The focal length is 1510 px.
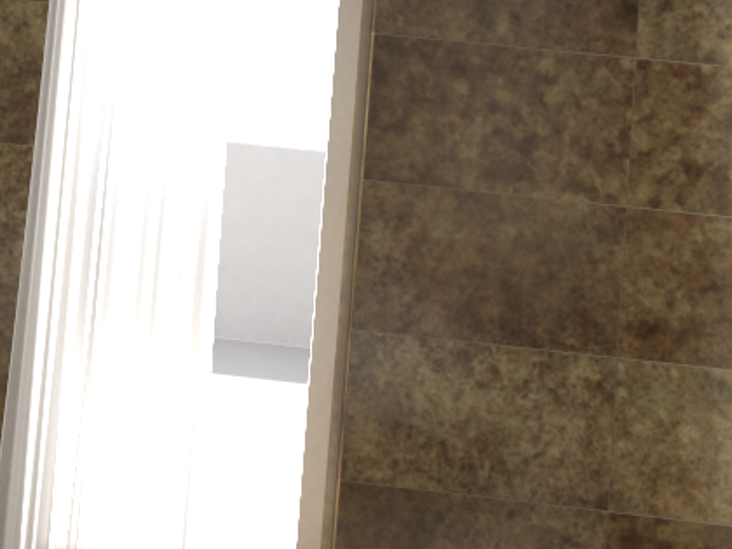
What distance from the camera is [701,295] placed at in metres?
3.94

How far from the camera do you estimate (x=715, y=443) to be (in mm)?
4019

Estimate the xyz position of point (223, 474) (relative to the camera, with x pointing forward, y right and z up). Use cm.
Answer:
(506, -45, -59)

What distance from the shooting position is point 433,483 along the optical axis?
4004mm

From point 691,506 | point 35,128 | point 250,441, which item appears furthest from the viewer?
point 250,441

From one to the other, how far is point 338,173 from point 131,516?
95 centimetres

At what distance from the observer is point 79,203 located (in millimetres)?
3798

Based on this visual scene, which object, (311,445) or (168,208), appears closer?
(168,208)

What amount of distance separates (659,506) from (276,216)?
273 centimetres

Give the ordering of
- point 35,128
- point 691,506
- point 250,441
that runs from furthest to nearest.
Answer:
1. point 250,441
2. point 691,506
3. point 35,128

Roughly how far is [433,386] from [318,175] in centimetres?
258

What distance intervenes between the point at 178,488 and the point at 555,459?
90 centimetres

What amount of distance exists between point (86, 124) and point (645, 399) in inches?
58.6

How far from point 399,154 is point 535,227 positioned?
367 millimetres

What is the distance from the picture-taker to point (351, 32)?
12.7 feet

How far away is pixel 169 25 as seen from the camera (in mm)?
3726

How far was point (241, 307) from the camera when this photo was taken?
653 cm

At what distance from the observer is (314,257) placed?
651 centimetres

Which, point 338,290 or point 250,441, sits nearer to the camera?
point 338,290

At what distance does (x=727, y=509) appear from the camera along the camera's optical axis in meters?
4.06

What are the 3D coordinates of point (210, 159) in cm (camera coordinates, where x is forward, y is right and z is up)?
(376, -37, 26)

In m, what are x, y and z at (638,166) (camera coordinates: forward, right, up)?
(3.87, 0.66, 0.27)
